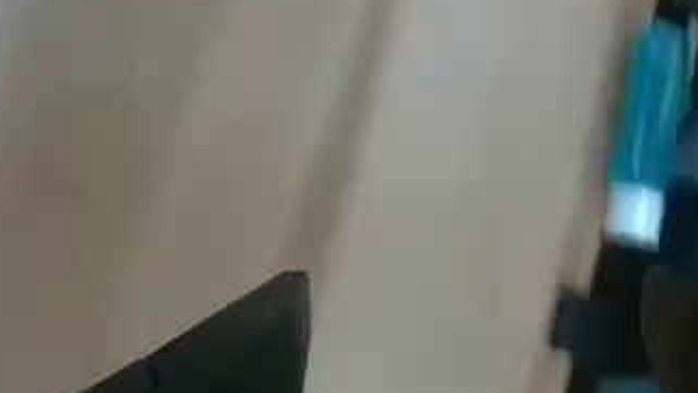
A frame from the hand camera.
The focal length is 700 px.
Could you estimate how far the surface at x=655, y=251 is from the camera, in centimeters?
30.7cm
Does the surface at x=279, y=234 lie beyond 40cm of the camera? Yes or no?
no
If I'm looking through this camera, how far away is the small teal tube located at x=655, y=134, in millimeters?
292mm
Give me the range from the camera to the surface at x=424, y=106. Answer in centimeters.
24.7cm
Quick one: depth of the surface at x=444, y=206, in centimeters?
25.3cm
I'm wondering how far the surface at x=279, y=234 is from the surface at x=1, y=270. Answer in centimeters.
7.5cm
